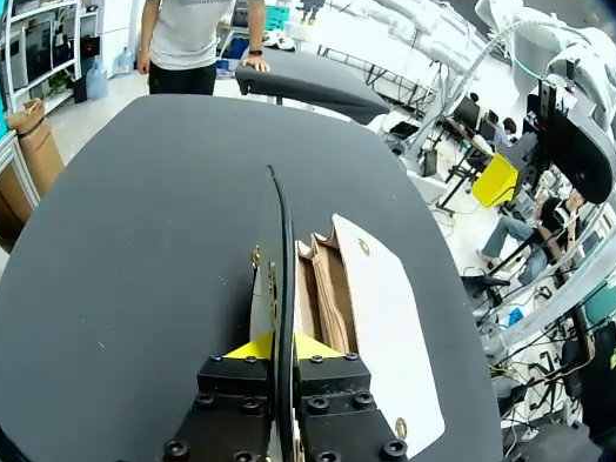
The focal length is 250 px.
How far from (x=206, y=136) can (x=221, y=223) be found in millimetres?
222

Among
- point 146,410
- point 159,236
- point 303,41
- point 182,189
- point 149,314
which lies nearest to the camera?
point 146,410

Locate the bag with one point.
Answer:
[379, 317]

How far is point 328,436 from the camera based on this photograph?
2.03 inches

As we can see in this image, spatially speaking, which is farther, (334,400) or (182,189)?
(182,189)

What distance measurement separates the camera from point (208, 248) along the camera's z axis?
263mm

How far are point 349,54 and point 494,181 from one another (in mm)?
5106

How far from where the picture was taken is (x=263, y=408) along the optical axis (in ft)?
0.210

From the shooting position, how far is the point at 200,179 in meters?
0.331

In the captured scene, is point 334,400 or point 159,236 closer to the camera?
point 334,400

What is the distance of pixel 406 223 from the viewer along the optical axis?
413 millimetres

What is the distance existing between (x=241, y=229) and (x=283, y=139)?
0.262 meters

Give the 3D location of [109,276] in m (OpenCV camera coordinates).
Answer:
(-0.207, 0.046, 0.198)

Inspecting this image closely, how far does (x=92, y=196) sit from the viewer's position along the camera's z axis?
249mm

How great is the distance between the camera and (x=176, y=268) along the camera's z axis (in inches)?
9.19

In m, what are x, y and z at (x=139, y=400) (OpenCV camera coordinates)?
(-0.140, 0.143, 0.137)

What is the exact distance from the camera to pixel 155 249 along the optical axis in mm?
238

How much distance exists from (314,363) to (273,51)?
5.997 feet
